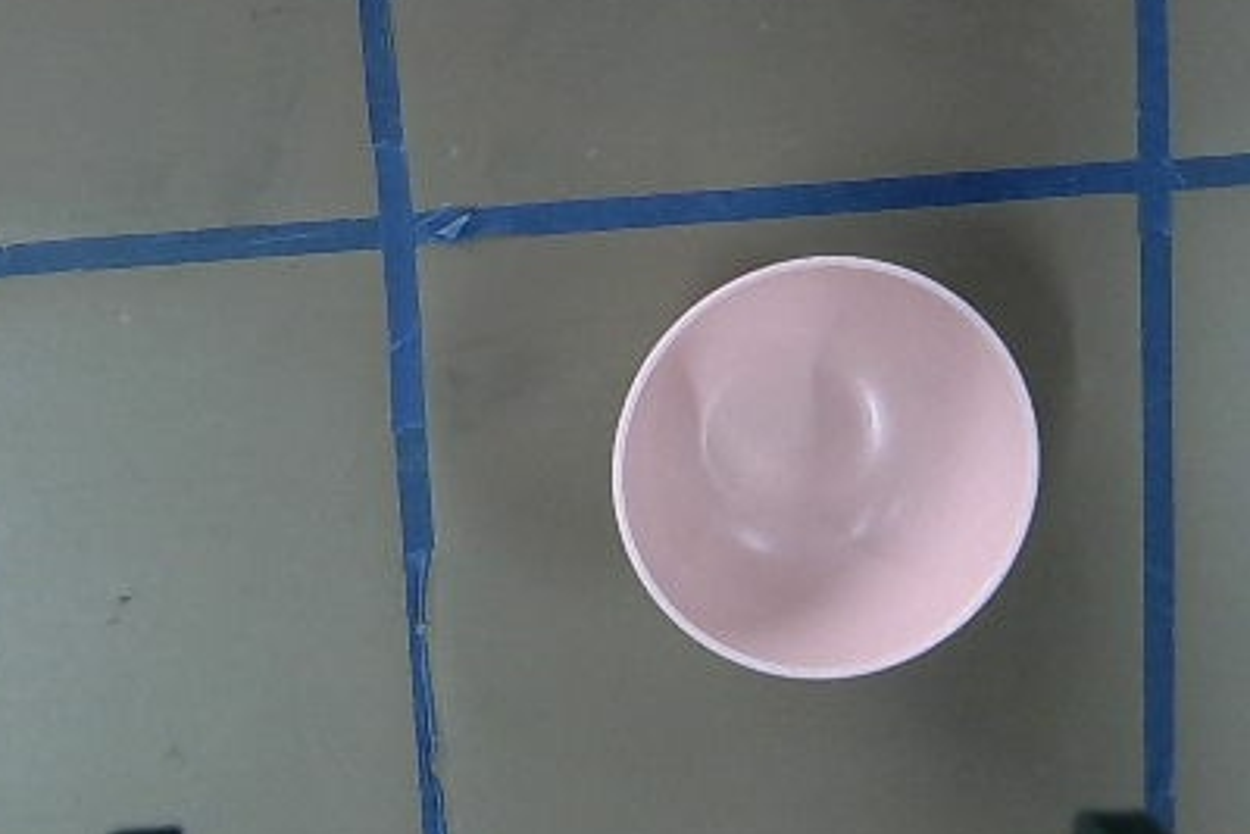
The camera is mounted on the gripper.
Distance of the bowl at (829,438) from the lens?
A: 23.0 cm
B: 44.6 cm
B
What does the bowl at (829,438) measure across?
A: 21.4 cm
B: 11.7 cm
B
